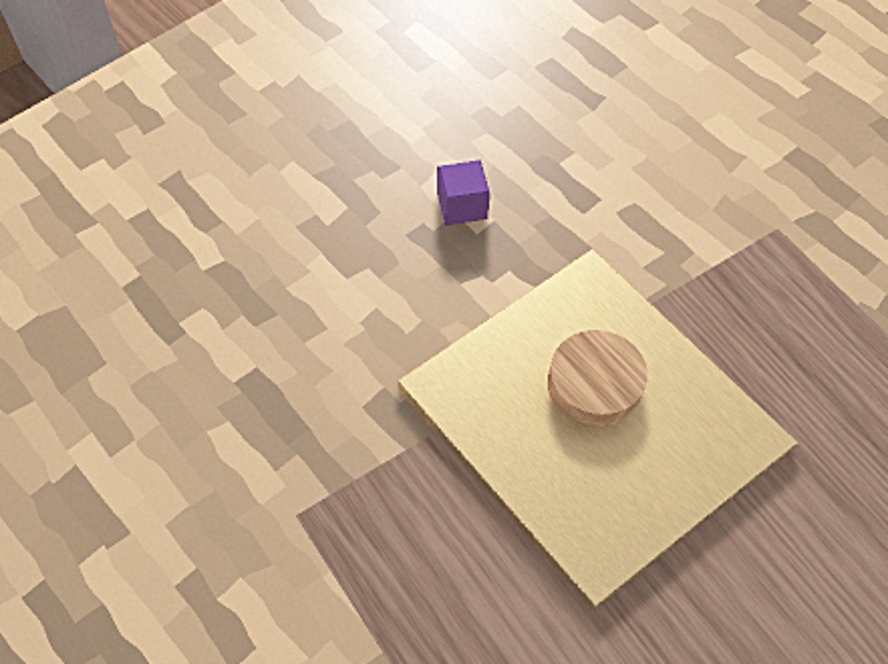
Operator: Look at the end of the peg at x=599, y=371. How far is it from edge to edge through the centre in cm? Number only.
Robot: 5
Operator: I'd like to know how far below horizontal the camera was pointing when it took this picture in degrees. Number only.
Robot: 58
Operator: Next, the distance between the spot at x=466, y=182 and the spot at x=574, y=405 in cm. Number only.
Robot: 16
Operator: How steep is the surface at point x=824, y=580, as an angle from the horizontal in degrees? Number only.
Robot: 0
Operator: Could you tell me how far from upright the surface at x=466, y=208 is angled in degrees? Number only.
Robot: 1
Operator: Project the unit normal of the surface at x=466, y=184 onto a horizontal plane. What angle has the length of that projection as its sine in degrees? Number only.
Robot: 1
